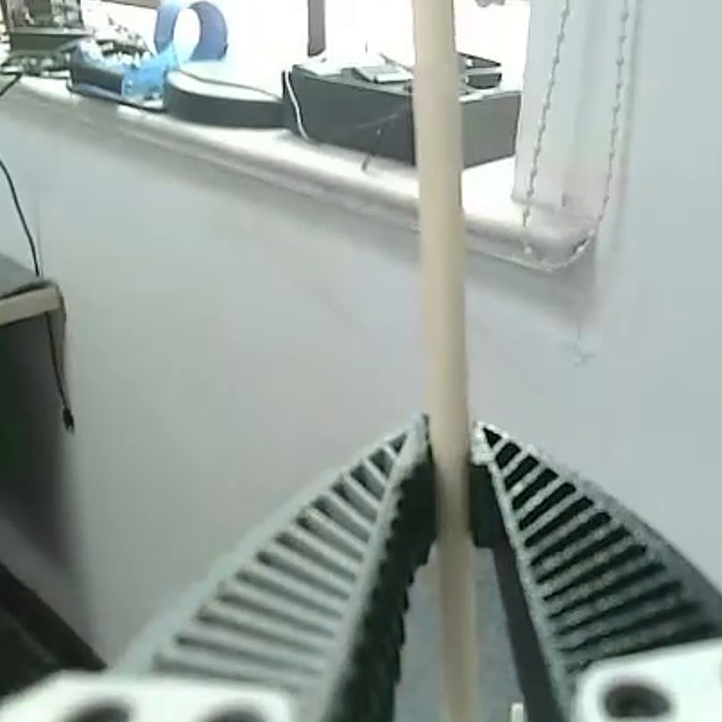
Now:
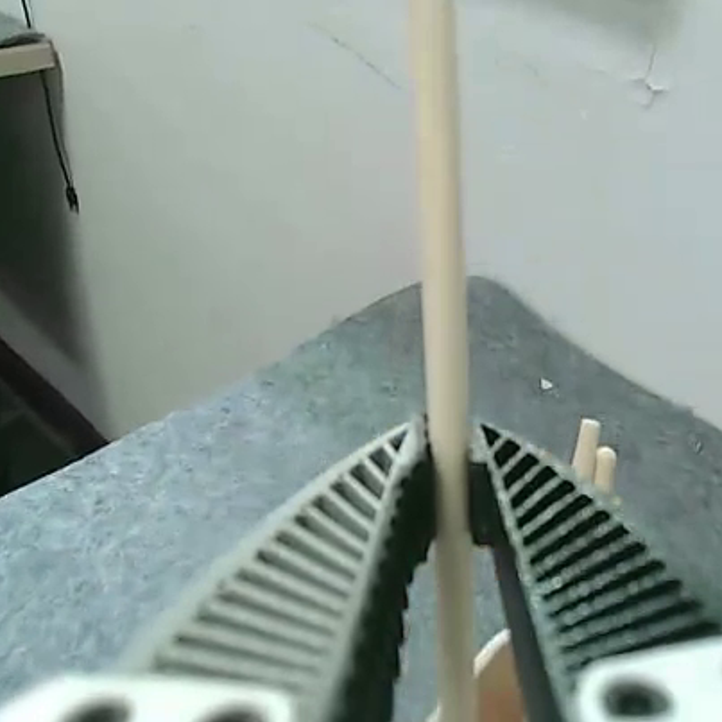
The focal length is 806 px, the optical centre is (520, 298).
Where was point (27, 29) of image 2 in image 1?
[36, 277]
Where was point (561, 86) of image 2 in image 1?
[507, 348]
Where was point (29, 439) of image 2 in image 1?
[12, 655]
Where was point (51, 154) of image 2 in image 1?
[51, 383]
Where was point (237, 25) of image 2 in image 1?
[233, 287]
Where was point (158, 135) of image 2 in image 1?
[156, 370]
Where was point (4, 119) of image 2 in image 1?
[7, 350]
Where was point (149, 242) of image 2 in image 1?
[142, 463]
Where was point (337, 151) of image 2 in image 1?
[320, 391]
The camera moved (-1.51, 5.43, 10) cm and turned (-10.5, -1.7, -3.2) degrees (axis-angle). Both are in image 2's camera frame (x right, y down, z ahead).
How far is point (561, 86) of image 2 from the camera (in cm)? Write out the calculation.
Same point in image 1: (507, 348)
Lens distortion: small
Corrected for the turn = (507, 348) rotated by (10.5, 1.7, 3.2) degrees = (532, 200)
Shift in y = 200 − 86 = 114 px
Pixels from centre = 200 − 298 = -98 px
Depth = (focal length × move down − pixels from centre × move ahead) ÷ shift = (806 × 5.43 − (-98) × 10) ÷ 114 = (4376.58 − (-980)) ÷ 114 = 5356.58 ÷ 114 = 47.0 cm
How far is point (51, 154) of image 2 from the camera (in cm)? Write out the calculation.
Same point in image 1: (51, 383)
Lens distortion: small
Corrected for the turn = (51, 383) rotated by (10.5, 1.7, 3.2) degrees = (82, 209)
Shift in y = 209 − 154 = 55 px
Pixels from centre = 209 − 298 = -89 px
Depth = (focal length × move down − pixels from centre × move ahead) ÷ shift = (806 × 5.43 − (-89) × 10) ÷ 55 = (4376.58 − (-890)) ÷ 55 = 5266.58 ÷ 55 = 95.8 cm
